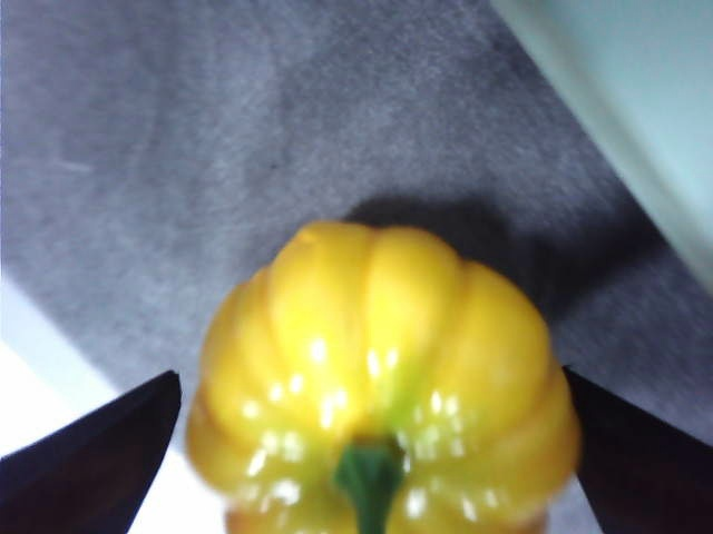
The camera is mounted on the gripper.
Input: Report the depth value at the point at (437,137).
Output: Close to 0.125 metres.
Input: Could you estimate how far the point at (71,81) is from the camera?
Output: 0.133 metres or so.
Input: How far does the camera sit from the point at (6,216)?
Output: About 0.145 metres.
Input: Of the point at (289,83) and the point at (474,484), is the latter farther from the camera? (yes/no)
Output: No
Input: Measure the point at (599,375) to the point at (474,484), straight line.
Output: Close to 0.069 metres.
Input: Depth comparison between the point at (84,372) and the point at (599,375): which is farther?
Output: The point at (84,372) is the more distant one.
